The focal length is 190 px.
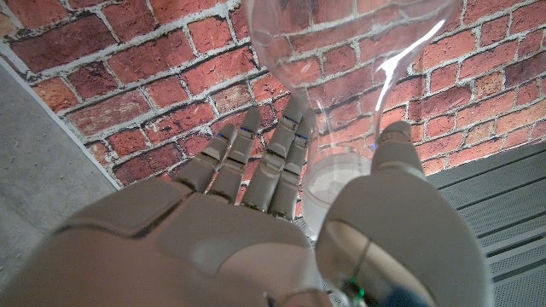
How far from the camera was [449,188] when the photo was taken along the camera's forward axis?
144.7cm

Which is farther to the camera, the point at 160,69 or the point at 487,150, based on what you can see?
the point at 487,150

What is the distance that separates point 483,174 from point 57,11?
232.6cm

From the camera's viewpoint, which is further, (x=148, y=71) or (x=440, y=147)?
(x=440, y=147)

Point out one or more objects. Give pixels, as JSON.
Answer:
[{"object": "clear bottle", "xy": [350, 51]}]

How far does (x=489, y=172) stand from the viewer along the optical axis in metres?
1.46

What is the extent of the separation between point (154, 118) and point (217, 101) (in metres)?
0.16

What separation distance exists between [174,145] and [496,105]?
0.96 metres

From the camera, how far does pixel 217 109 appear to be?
1.679 feet

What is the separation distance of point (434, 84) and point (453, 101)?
90 millimetres

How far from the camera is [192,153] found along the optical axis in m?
0.54

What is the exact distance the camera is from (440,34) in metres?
0.49

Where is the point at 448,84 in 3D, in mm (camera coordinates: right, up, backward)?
(493, 200, -545)

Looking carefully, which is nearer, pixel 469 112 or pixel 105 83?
pixel 105 83

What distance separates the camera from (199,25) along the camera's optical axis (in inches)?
16.39

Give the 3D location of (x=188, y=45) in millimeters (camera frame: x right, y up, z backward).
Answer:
(-197, 239, -428)

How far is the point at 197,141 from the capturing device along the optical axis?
1.748 feet

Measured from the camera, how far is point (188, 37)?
42.3cm
